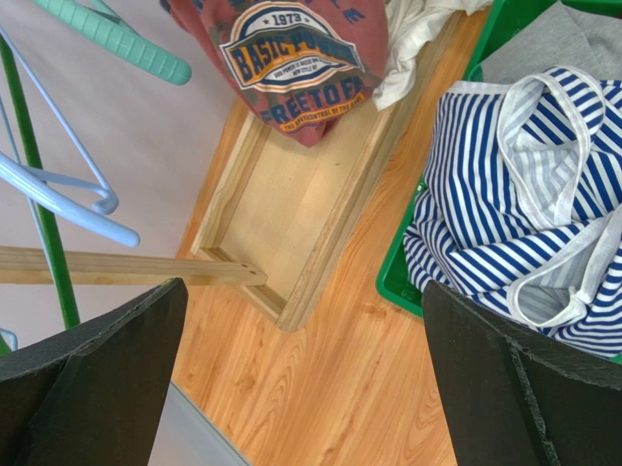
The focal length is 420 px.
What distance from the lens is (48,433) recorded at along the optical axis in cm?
6.9

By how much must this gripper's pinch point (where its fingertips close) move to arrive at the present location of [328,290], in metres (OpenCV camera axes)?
(0.027, 0.064, 0.469)

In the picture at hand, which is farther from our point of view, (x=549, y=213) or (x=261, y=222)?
(x=261, y=222)

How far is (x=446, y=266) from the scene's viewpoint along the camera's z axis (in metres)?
0.37

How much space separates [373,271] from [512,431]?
19.65 inches

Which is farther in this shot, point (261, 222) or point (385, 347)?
point (261, 222)

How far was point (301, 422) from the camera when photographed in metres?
0.62

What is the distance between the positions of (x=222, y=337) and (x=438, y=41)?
22.18 inches

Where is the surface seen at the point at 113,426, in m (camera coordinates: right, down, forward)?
(-0.044, 0.043, 0.092)

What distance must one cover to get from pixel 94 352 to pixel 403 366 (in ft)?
1.67

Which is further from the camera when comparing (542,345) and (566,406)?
(542,345)

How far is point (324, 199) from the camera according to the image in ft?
2.08

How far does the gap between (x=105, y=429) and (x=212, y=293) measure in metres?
0.68

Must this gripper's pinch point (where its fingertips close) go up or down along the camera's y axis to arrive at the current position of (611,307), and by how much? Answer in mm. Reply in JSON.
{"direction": "down", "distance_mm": 32}

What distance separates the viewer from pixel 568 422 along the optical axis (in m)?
0.07

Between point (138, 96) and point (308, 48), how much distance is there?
1.015 ft

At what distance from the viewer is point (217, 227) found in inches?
28.52

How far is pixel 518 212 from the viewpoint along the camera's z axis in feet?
1.09

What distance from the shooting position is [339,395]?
590mm

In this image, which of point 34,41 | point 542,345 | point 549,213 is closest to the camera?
point 542,345

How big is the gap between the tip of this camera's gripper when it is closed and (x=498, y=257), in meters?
0.24

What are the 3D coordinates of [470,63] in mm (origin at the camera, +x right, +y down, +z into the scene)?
(179, -190, 472)

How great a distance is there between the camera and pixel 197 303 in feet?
2.53

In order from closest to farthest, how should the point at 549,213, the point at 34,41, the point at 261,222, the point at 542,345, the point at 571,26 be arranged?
1. the point at 542,345
2. the point at 549,213
3. the point at 571,26
4. the point at 34,41
5. the point at 261,222

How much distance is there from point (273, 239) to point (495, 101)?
40.8 centimetres

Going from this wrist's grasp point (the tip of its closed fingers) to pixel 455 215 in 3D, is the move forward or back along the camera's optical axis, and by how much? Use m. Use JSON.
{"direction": "forward", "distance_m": 0.216}

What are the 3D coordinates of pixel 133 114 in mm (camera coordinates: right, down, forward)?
(-274, -182, 642)
